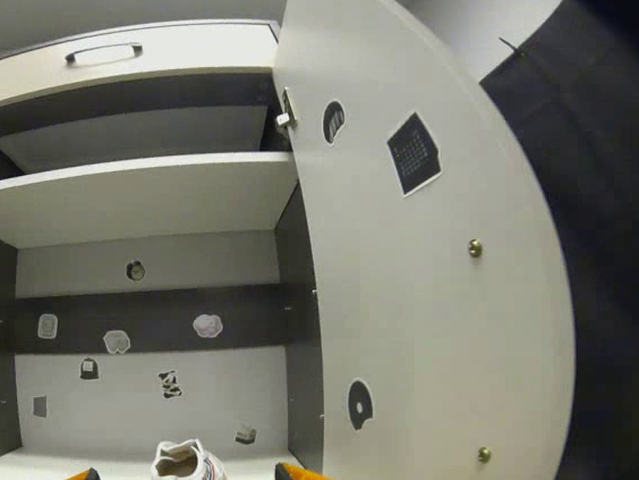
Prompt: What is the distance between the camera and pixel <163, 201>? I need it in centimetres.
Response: 50

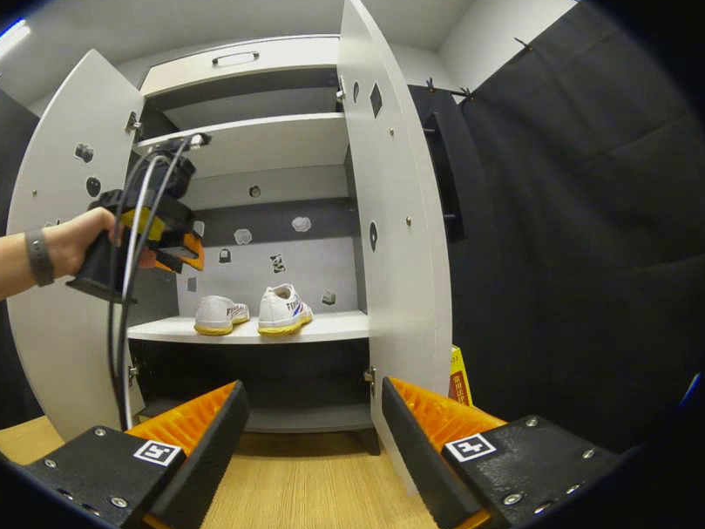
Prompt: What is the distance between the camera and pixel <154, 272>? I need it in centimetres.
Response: 57

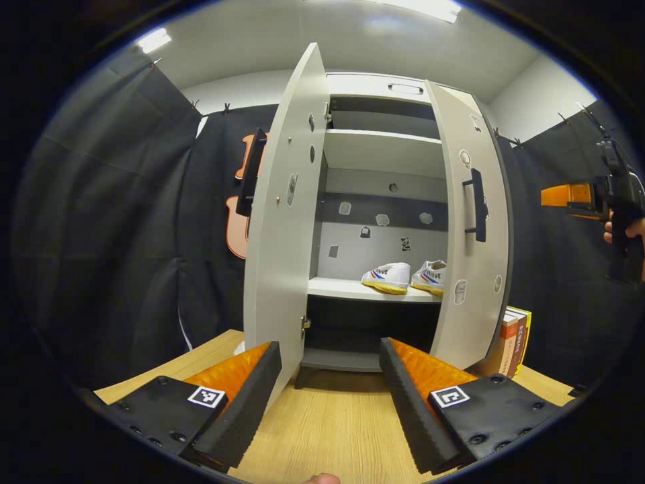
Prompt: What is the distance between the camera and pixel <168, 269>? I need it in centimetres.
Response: 80

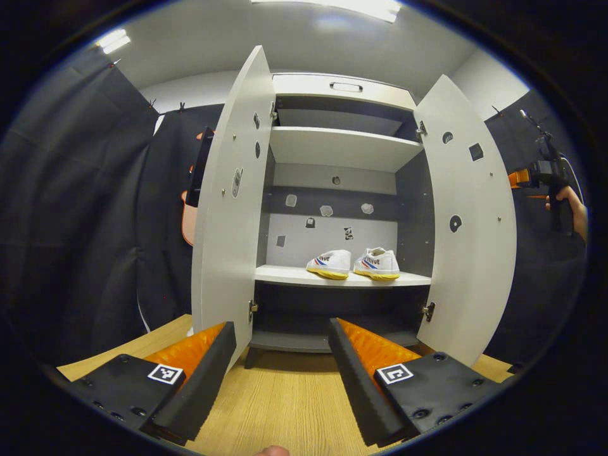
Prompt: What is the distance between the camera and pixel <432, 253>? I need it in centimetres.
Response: 50

